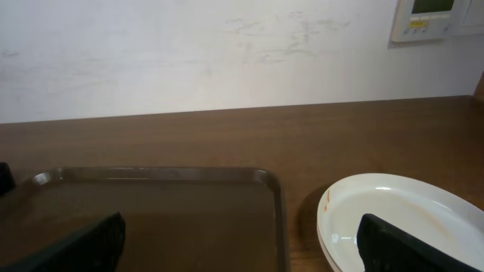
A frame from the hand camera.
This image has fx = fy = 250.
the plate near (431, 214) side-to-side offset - Right by 0.23 m
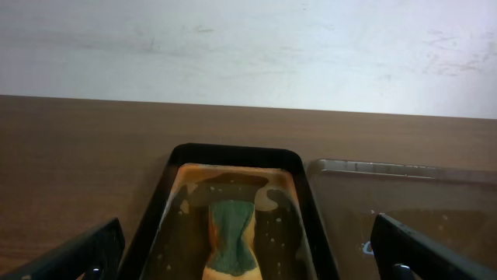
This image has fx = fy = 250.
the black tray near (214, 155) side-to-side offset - Left by 0.05 m
